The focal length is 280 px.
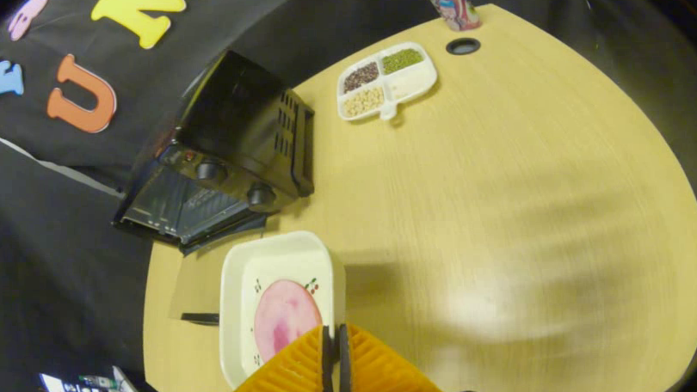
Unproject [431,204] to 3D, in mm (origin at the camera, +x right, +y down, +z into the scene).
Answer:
(86, 9, 278)

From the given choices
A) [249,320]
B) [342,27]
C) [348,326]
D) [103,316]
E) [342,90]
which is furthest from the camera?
[103,316]

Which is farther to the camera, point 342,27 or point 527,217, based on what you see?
point 342,27

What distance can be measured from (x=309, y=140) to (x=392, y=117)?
0.539ft

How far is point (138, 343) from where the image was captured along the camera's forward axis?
836 millimetres

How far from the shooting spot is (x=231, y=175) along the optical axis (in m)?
0.299

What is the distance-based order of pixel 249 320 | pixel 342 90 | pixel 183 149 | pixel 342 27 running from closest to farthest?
pixel 249 320
pixel 183 149
pixel 342 90
pixel 342 27

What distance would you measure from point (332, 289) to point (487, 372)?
6.66 inches

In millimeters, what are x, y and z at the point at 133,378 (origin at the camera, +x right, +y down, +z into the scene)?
(-1075, 1018, 762)

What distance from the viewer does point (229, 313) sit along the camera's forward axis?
0.195 metres

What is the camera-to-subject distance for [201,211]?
49.2cm

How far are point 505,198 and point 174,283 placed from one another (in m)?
0.745

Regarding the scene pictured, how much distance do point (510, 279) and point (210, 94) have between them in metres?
0.397

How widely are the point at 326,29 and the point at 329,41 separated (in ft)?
0.121

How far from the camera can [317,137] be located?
452mm

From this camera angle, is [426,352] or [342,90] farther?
[342,90]

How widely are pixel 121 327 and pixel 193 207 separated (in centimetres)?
93.8

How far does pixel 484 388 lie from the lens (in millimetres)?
159

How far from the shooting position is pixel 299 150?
15.90 inches

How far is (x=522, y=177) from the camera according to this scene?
23.3cm

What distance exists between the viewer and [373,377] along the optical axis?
87mm

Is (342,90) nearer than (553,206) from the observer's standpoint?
No

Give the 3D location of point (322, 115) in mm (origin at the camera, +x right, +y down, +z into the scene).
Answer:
(-45, -164, 477)
